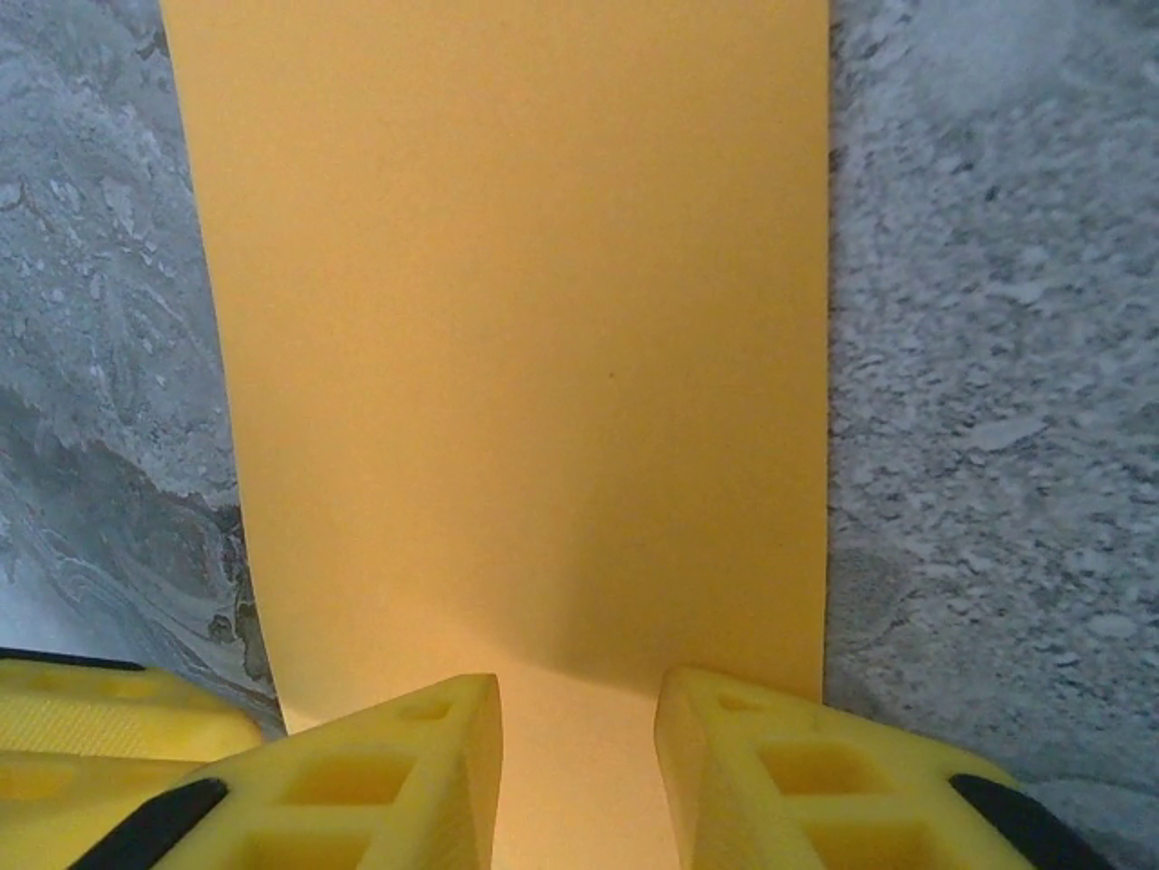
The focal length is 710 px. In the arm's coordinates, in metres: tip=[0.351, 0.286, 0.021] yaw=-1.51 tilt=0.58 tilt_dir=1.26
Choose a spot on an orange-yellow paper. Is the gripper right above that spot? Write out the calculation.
Orange-yellow paper: at (517, 231)
Where the gripper would land: (609, 683)
Error right in the picture ≈ -0.010 m
Error up in the picture ≈ 0.061 m
Picture right, in the arm's axes = (cos(yaw), sin(yaw)) = (cos(-1.51), sin(-1.51)) = (0.061, -0.998)
Picture up, in the arm's axes = (-sin(yaw), cos(yaw)) = (0.998, 0.061)
Move = error right × picture right + error up × picture up = -0.010 × (0.061, -0.998) + 0.061 × (0.998, 0.061) = (0.060, 0.014) m
Target = tip + move = (0.351, 0.286) + (0.060, 0.014) = (0.411, 0.300) m
Distance to move = √(0.060² + 0.014²) = 0.062 m
Lined up (within 0.02 m)? 0.062 ≥ 0.02, so no
